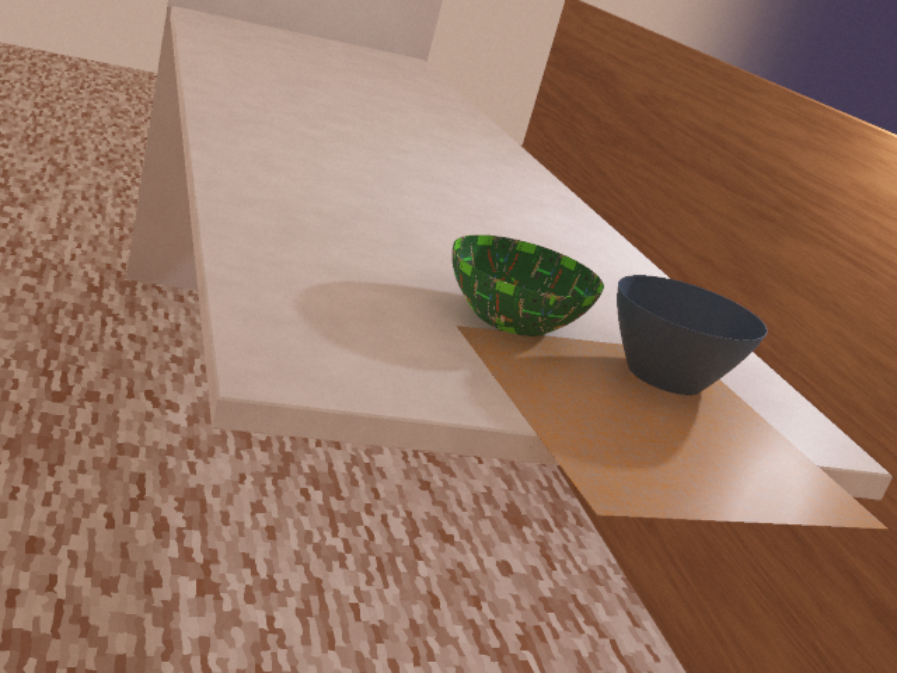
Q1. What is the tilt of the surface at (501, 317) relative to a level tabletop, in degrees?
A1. 49

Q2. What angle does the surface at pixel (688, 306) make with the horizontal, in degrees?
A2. 69

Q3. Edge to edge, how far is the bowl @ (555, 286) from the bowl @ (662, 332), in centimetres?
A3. 1.6

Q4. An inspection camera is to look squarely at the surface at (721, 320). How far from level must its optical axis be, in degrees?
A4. 21

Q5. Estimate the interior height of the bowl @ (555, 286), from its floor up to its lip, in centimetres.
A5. 5.6

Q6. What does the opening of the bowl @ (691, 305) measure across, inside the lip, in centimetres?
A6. 15.2

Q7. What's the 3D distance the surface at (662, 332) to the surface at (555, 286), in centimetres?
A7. 19.2

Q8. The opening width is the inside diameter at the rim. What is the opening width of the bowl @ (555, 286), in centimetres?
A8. 16.4

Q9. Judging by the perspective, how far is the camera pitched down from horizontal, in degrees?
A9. 22

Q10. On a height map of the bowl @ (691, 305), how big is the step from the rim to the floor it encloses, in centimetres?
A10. 7.8

